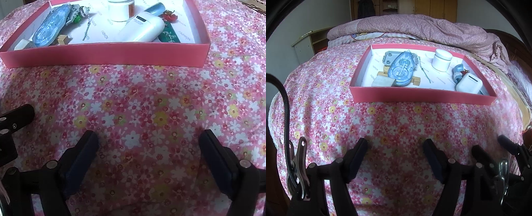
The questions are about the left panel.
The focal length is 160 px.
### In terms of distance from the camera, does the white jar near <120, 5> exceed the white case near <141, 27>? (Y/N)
Y

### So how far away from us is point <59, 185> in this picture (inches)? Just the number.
2.6

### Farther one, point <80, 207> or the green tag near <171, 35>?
green tag near <171, 35>

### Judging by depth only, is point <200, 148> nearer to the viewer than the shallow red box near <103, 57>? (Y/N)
Y

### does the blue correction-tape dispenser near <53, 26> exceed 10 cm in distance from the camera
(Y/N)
Y

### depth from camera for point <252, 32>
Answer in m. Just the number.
0.165

